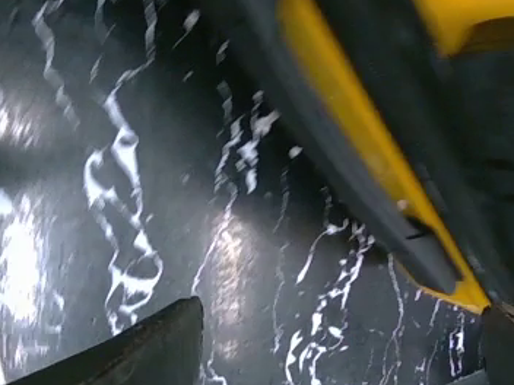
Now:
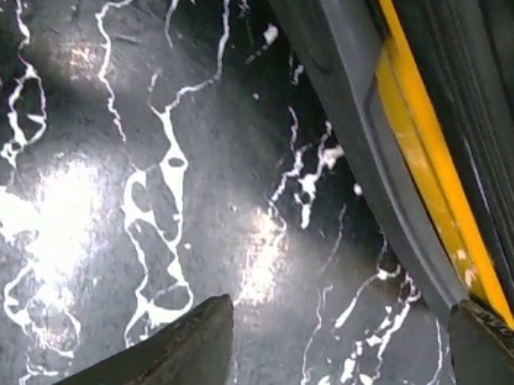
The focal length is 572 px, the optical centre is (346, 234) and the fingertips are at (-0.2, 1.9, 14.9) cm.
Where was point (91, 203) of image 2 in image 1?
[55, 187]
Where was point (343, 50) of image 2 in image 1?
out of view
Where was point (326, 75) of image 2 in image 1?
[239, 25]
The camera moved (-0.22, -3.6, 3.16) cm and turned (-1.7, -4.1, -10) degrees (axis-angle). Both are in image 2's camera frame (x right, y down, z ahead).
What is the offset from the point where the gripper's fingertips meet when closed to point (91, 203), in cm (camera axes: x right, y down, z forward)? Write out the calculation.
In image 1: (55, 187)
Lens distortion: small
With the camera's turn undone = (55, 187) rotated by (1.7, 4.1, 10) degrees = (117, 127)
Parallax in y = 127 − 203 = -76 px
Pixels from centre = 127 − 234 = -107 px
Depth = (focal length × move down − pixels from centre × move ahead) / parallax = (572 × (-3.6) − (-107) × 3.16) / (-76) = (-2059.2 − (-338.12)) / (-76) = -1721.08 / (-76) = 22.6 cm
Right of the camera = (x − centre x) × depth / focal length = (91 − 346) × 22.6 / 572 = -10.1 cm
Down from the camera = (y − centre y) × depth / focal length = (203 − 234) × 22.6 / 572 = -1.2 cm
Offset = (right, down, depth) − fingertips = (-10.1, -1.2, 22.6) − (-0.2, 1.9, 14.9) = (-9.9, -3.1, 7.7) cm
Would closing now pinch that exact spot? no
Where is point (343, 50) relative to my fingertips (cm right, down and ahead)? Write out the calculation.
In image 1: out of view, so can't triangulate
Depth by eye ≈ 14.9 cm
Right of the camera = (x − centre x) × depth / focal length = (343 − 346) × 14.9 / 572 = -0.1 cm
Down from the camera = (y − centre y) × depth / focal length = (50 − 234) × 14.9 / 572 = -4.8 cm
Offset = (right, down, depth) − fingertips = (-0.1, -4.8, 14.9) − (-0.2, 1.9, 14.9) = (0.1, -6.7, 0.0) cm
Would closing now pinch that exact spot? no
